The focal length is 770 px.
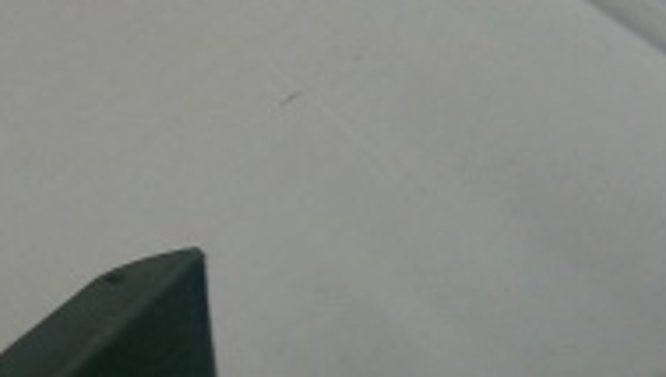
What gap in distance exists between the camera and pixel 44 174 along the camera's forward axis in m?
0.195

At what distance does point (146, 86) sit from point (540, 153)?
10.0cm

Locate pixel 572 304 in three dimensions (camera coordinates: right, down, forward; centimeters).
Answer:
(4.9, 2.4, 14.9)

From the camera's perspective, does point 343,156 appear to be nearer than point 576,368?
No

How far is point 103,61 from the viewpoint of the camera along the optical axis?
0.211 meters

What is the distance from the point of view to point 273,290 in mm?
166

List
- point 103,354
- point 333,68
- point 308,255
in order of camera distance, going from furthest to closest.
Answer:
point 333,68
point 308,255
point 103,354

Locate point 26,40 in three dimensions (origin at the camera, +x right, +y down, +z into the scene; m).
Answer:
(-0.078, -0.038, 0.221)

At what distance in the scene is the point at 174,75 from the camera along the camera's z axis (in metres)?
0.204

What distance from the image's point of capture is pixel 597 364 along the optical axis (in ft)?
0.464

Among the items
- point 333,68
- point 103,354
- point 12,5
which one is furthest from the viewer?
point 12,5

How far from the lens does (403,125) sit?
0.181 meters

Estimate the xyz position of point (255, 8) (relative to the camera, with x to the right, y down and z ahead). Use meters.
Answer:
(-0.019, -0.047, 0.211)

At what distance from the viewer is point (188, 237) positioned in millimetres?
177

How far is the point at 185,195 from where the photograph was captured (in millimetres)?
183

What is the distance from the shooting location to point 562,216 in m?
0.160

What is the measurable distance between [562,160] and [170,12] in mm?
112

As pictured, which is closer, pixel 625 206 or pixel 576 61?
pixel 625 206

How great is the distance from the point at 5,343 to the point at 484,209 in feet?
0.342

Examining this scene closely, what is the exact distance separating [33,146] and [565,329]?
0.439ft

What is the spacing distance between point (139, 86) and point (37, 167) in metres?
0.031

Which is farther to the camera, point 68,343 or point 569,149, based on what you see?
point 569,149

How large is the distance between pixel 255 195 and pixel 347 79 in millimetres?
38
